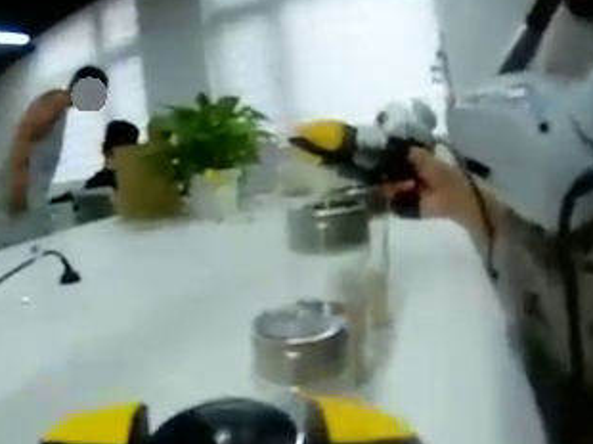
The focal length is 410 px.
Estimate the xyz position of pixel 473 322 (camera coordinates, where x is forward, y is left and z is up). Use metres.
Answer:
(0.331, -0.164, -0.089)

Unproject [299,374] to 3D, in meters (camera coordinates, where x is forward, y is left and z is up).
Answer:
(0.155, -0.003, -0.062)

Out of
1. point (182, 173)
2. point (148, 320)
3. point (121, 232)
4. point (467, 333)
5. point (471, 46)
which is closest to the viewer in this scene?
point (467, 333)

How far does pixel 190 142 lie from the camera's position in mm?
1110

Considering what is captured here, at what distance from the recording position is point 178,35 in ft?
9.65

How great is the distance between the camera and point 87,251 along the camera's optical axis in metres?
0.80

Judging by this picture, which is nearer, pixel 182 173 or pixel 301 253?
pixel 301 253

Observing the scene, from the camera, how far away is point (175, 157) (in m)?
1.14

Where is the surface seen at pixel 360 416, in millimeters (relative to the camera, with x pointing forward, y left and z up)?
(102, -20, -54)

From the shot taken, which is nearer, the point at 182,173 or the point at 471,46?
the point at 182,173

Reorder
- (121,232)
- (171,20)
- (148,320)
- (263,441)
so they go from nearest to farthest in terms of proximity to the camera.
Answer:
(263,441), (148,320), (121,232), (171,20)

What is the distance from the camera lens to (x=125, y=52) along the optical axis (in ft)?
10.36

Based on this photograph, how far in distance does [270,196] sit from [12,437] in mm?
1317

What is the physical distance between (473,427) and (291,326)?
137mm

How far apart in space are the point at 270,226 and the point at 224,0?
2.58 metres

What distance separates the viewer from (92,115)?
343.4cm

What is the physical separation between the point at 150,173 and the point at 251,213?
37.4 cm

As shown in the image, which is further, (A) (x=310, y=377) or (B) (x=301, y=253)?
(B) (x=301, y=253)

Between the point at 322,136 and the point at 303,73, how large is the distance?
245.6cm

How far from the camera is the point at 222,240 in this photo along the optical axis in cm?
80.1

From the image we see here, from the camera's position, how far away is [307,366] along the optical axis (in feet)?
0.51

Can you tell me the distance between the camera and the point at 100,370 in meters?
0.29

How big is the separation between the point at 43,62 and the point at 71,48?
529 mm
